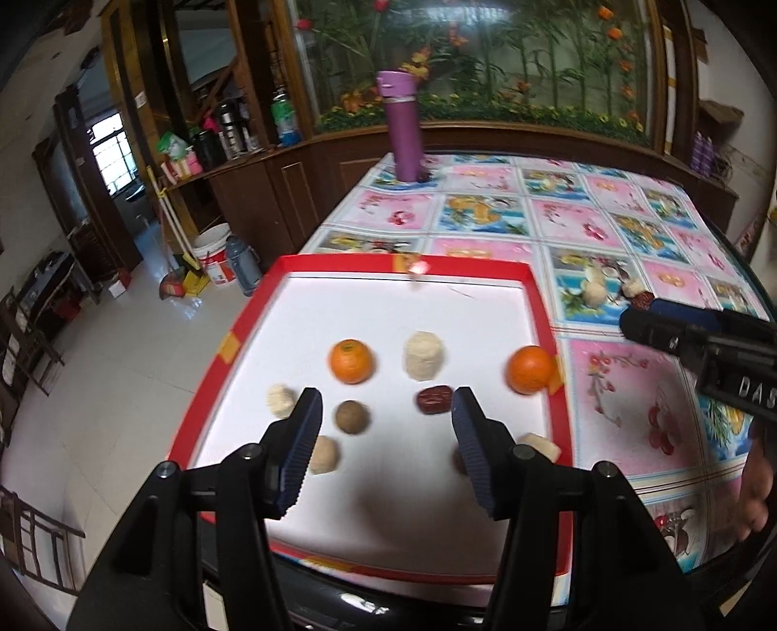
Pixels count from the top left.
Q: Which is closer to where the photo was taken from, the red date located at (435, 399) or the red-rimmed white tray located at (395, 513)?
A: The red-rimmed white tray.
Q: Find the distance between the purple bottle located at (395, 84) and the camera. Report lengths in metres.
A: 0.388m.
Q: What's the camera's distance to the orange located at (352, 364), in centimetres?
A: 20.2cm.
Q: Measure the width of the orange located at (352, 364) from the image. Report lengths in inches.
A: 1.2in.
